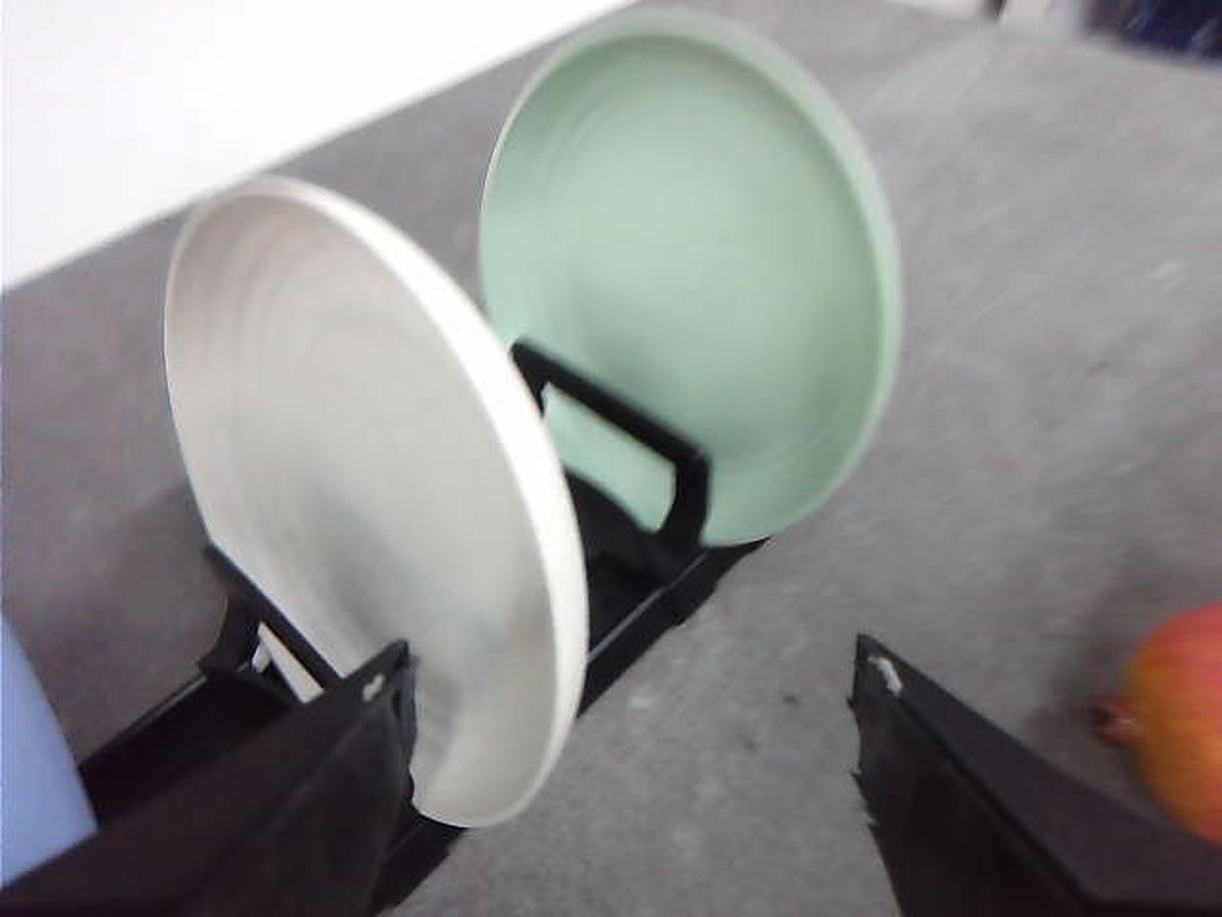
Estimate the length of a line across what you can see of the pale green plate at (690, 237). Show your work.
Physical size ≈ 18.9 cm
Edge pixels: (531, 84), (874, 425)
Apparent size = √((874 - 531)² + (425 - 84)²) = 484 px
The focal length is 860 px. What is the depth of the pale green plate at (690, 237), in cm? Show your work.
Depth = focal length · physical size / apparent size = 860 · 18.9 / 484 = 33.6 cm
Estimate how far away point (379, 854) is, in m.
0.11
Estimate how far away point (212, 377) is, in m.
0.31
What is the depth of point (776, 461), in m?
0.34
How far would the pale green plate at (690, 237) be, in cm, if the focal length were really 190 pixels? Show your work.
Depth = focal length · physical size / apparent size = 190 · 18.9 / 484 = 7.4 cm
